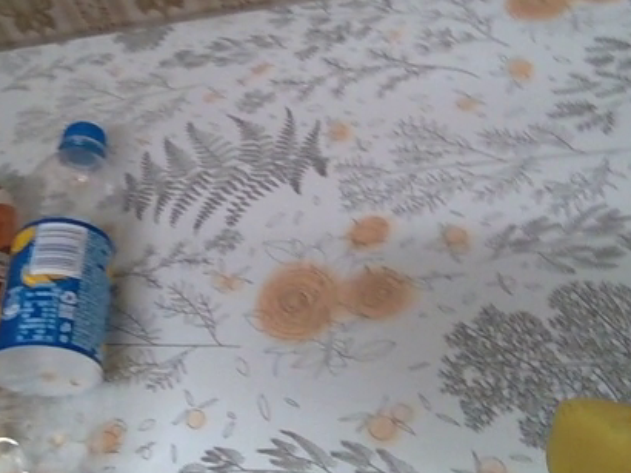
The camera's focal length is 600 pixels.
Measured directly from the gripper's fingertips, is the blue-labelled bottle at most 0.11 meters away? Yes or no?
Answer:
no
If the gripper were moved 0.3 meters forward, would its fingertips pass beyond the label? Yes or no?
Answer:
yes
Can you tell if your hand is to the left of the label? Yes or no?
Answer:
no
